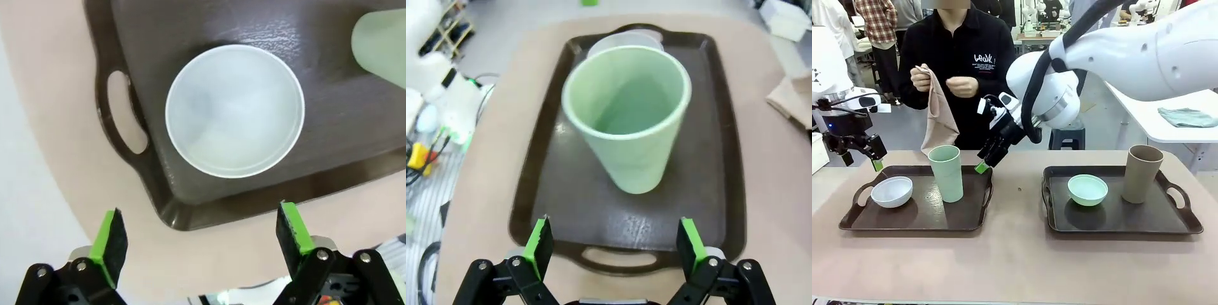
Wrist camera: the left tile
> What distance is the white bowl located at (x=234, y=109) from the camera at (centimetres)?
26.7
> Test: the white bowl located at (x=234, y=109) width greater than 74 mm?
Yes.
